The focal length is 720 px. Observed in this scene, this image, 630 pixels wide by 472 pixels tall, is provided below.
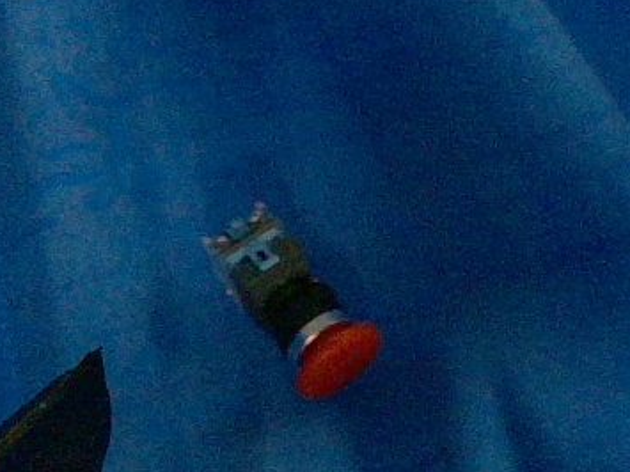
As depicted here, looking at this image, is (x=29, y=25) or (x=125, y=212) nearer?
(x=125, y=212)

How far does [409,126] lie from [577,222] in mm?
94

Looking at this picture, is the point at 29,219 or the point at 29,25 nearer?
the point at 29,219

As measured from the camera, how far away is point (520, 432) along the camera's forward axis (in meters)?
0.281

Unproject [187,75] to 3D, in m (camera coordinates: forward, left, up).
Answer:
(0.377, 0.067, 0.085)

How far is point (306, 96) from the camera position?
1.208ft

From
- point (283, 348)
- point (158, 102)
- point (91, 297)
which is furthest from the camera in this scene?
point (158, 102)

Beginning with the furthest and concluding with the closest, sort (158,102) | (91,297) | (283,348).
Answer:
(158,102) → (91,297) → (283,348)

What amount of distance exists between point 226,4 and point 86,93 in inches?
3.63

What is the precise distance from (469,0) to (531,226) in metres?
0.144

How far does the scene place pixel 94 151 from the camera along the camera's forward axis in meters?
0.355

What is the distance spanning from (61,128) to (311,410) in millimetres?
193

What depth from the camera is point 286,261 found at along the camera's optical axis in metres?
0.279

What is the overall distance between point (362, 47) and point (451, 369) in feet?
0.600

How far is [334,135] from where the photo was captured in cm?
35.6

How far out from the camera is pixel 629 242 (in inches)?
12.64

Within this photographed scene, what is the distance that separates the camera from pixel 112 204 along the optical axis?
34.0 centimetres

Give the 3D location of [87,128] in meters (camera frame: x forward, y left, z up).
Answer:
(0.363, 0.115, 0.054)

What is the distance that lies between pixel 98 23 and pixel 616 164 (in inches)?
11.14

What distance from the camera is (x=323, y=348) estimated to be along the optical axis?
0.838 feet

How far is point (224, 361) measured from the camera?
0.985 ft

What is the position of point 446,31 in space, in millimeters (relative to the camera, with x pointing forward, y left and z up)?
(385, -71, 112)

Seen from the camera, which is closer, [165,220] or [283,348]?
[283,348]
